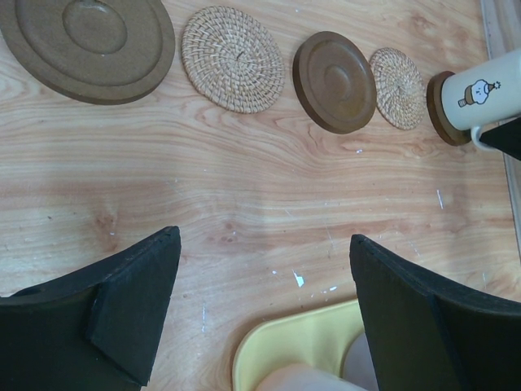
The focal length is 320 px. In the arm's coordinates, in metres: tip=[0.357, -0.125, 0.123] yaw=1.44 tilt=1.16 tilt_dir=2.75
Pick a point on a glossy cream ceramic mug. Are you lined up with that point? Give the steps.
Glossy cream ceramic mug: pixel (482, 95)
Where the gripper would land if lowered straight down: (191, 248)
Gap right in the picture ≈ 0.337 m
Gap up in the picture ≈ 0.204 m
Picture right, in the arm's axes = (cos(yaw), sin(yaw)) = (cos(1.44), sin(1.44)) = (0.130, 0.991)
Picture up, in the arm's axes = (-sin(yaw), cos(yaw)) = (-0.991, 0.130)
Move = gap right · picture right + gap up · picture up = 0.337 · (0.130, 0.991) + 0.204 · (-0.991, 0.130) = (-0.158, 0.360) m
Goal = tip + move = (0.357, -0.125) + (-0.158, 0.360) = (0.199, 0.235) m
Length of the move = √((-0.158)² + 0.360²) = 0.393 m
Lined up (within 0.02 m)? 0.393 ≥ 0.02, so no
